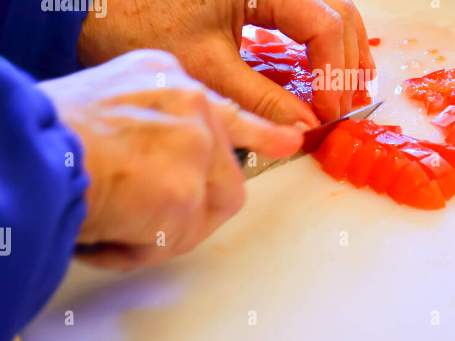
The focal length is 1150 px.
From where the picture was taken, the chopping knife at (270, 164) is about 625 mm away.
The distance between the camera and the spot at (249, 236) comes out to 582 mm.
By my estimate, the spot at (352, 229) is 585 mm from the camera.
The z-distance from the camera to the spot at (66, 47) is 648 mm.
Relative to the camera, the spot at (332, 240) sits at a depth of 579 mm.
